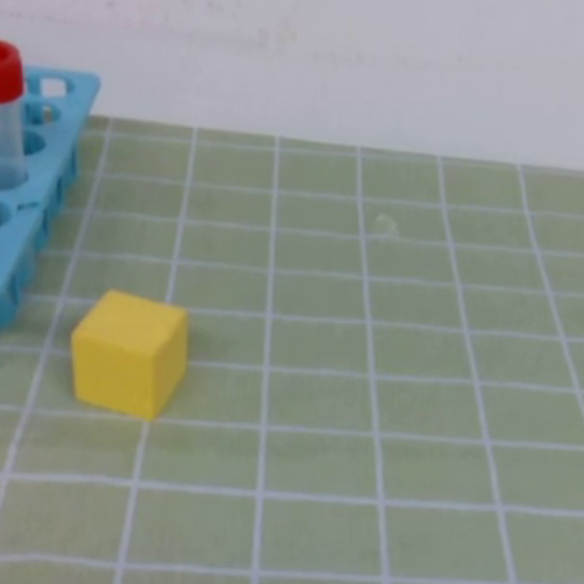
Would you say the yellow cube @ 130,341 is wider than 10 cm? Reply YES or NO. NO
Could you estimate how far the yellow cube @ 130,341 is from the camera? 0.442 m
